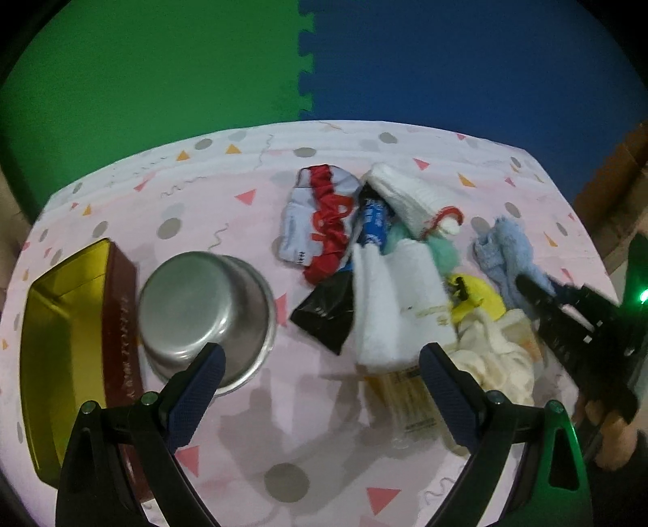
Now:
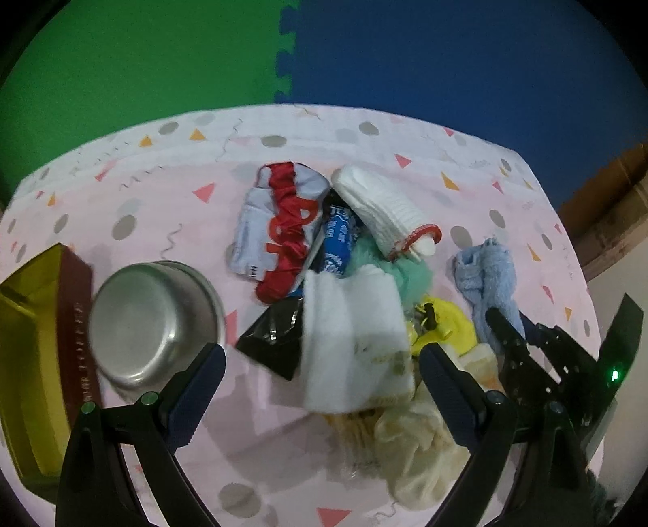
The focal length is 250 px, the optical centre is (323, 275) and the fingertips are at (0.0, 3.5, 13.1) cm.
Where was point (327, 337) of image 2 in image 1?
[376, 297]
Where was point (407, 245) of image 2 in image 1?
[435, 223]
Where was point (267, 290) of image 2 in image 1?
[315, 271]
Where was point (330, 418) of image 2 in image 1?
[378, 382]
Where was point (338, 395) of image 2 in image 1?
[390, 346]
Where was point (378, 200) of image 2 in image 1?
[406, 188]
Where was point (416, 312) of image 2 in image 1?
[448, 286]
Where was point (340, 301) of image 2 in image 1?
[384, 267]
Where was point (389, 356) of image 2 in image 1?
[432, 309]
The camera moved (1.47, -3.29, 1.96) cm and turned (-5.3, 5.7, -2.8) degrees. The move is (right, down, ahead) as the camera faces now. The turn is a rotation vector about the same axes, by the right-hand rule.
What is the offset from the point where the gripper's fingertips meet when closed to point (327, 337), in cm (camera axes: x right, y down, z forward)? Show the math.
Same point in image 1: (376, 297)
Lens distortion: small
Corrected for the turn = (376, 297) rotated by (5.3, -5.7, 2.8) degrees = (350, 276)
Disparity in y = 276 − 337 = -61 px
Pixels from centre = 276 − 275 = 1 px
Depth = (focal length × move down − pixels from centre × move ahead) ÷ disparity = (250 × (-3.29) − 1 × 1.96) ÷ (-61) = (-822.5 − 1.96) ÷ (-61) = -824.46 ÷ (-61) = 13.5 cm
Right of the camera = (x − centre x) × depth ÷ focal length = (327 − 323) × 13.5 ÷ 250 = 0.2 cm
Down from the camera = (y − centre y) × depth ÷ focal length = (337 − 275) × 13.5 ÷ 250 = 3.3 cm
From the fingertips = (right, down, depth) − fingertips = (0.2, 3.3, 13.5) − (0.0, 3.5, 13.1) = (0.2, -0.2, 0.4) cm
Between the fingers? yes
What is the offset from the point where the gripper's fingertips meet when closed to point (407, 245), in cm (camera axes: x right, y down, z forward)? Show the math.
Same point in image 1: (435, 223)
Lens distortion: too large to triangulate
Depth by eye ≈ 16.1 cm
Right of the camera ≈ 5.7 cm
Down from the camera ≈ -2.0 cm
From the fingertips = (right, down, depth) − fingertips = (5.7, -2.0, 16.1) − (0.0, 3.5, 13.1) = (5.7, -5.5, 3.0) cm
Between the fingers? no
